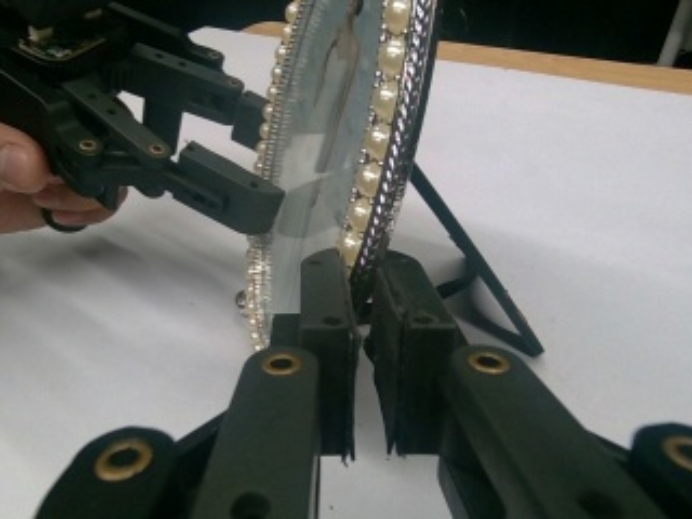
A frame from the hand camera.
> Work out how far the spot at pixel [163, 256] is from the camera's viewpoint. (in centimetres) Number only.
26.3
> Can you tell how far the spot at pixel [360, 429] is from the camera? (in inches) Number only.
7.0
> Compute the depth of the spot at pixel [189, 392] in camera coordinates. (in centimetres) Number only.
19.5
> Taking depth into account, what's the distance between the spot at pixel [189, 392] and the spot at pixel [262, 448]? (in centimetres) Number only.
15.7
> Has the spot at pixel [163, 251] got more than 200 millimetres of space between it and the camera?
Yes.
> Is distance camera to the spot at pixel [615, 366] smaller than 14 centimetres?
No.
